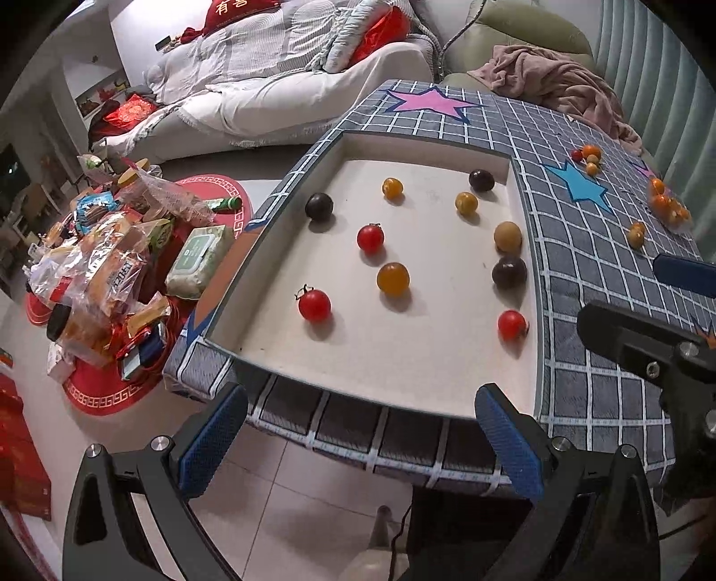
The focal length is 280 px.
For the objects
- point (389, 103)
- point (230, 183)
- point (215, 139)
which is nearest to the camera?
point (389, 103)

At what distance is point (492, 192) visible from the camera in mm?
258

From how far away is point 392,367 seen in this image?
0.173 meters

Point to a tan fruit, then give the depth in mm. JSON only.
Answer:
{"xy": [508, 236], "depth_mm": 200}

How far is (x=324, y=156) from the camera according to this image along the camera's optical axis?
26.7 cm

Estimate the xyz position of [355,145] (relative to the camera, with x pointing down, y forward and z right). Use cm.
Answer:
(-19.6, 29.6, -0.7)

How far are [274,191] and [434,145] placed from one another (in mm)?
190

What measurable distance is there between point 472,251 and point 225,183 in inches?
28.10

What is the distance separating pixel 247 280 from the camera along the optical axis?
193 millimetres

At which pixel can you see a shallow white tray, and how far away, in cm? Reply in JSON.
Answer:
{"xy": [430, 367], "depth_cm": 17.1}

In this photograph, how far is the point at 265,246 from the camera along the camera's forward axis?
0.206 meters

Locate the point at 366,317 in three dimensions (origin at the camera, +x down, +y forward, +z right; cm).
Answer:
(0.8, 19.1, 0.4)

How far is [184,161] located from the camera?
59.18 inches

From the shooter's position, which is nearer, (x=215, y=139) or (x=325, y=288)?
(x=325, y=288)

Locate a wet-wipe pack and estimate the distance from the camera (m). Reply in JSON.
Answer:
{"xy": [199, 259], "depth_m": 0.423}

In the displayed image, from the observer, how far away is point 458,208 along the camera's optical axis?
232 millimetres

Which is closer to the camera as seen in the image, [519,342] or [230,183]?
[519,342]

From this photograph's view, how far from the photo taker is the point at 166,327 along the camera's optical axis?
0.369 m

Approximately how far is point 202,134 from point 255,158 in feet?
1.182

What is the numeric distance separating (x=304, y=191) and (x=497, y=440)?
9.83 inches
